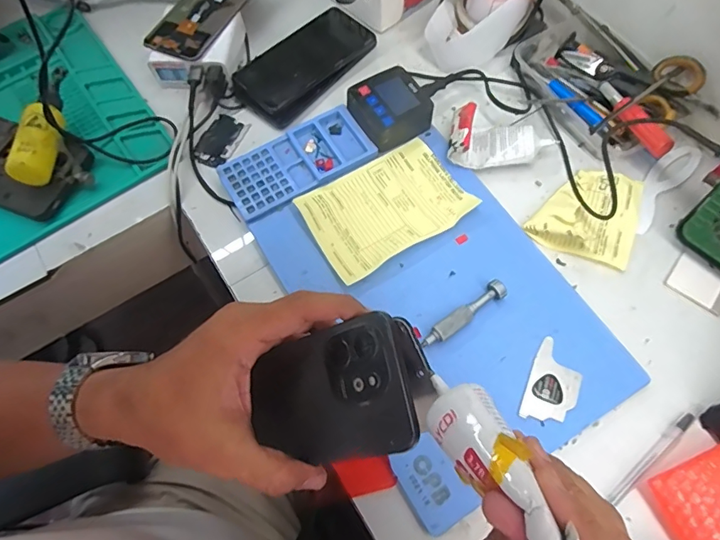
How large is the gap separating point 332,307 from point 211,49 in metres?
0.374

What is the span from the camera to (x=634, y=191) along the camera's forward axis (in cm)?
46.8

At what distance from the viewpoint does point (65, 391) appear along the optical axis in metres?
0.293

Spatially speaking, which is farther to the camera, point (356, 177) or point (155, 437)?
point (356, 177)

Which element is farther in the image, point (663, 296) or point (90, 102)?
point (90, 102)

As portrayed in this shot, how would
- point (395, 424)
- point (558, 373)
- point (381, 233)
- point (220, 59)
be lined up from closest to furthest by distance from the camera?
point (395, 424), point (558, 373), point (381, 233), point (220, 59)

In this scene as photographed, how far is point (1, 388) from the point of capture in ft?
1.082

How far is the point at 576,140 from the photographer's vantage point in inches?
19.77

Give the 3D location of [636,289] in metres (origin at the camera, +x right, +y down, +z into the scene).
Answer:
(0.254, 0.018, 0.434)

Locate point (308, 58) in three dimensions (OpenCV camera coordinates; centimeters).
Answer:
(-5.7, -23.4, 52.0)

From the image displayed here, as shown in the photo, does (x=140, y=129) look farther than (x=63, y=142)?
Yes

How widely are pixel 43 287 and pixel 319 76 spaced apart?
35.3 centimetres

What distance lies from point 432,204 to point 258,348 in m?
0.257

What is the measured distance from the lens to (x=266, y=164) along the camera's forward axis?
0.470m

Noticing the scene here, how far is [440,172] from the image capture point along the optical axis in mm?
471

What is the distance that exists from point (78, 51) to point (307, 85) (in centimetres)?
27.8

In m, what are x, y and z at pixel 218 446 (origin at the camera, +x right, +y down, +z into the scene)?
(-0.077, 0.096, 0.257)

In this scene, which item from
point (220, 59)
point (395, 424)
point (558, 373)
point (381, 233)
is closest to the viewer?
point (395, 424)

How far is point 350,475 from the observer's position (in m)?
0.377

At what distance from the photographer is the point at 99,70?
0.537m

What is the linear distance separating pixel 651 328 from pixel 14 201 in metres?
0.615

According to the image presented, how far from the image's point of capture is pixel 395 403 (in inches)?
9.93

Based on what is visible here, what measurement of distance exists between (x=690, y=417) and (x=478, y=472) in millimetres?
278
